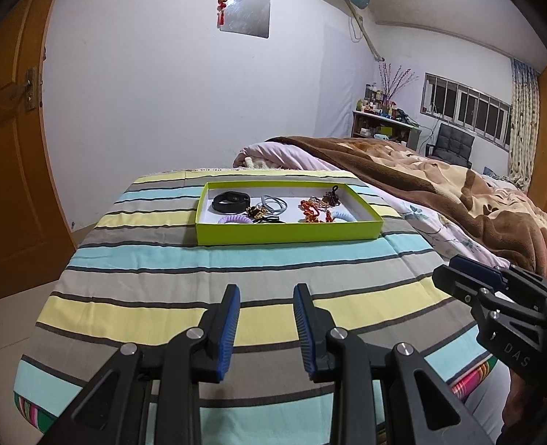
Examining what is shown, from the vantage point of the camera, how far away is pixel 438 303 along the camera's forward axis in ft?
0.724

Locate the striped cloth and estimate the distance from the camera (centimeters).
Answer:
[232, 273], 25.2 centimeters

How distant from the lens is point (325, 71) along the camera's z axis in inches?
66.91

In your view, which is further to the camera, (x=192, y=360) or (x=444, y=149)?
(x=444, y=149)

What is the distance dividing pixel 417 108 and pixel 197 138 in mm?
2415

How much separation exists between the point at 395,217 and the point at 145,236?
1.459 ft

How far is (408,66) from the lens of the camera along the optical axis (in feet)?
6.001

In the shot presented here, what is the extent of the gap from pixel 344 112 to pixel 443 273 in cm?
243.1

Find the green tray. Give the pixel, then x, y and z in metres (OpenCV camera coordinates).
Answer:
[287, 233], at (0.019, 0.015, 0.300)

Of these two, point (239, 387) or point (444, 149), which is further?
point (444, 149)

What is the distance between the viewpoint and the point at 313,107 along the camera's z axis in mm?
1817

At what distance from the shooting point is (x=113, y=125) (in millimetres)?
912

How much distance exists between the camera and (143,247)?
0.892 ft

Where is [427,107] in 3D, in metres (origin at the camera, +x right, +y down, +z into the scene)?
(1.813, -1.366, 1.910)

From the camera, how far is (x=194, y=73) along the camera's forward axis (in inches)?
42.07

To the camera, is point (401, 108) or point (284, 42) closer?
point (284, 42)

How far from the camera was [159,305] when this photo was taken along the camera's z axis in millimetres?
200

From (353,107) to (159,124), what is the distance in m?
2.052

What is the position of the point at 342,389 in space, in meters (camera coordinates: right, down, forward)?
(0.021, 0.049, 0.050)
